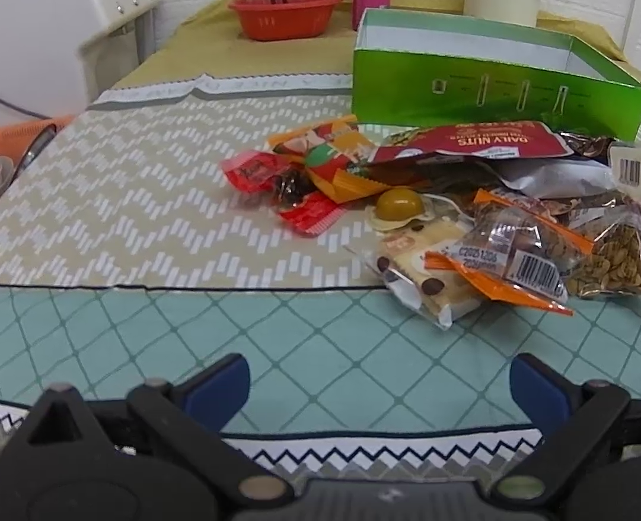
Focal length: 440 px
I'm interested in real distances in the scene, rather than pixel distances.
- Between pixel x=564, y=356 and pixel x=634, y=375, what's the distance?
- 1.6 inches
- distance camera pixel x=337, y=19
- 27.6 inches
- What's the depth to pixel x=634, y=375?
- 6.7 inches
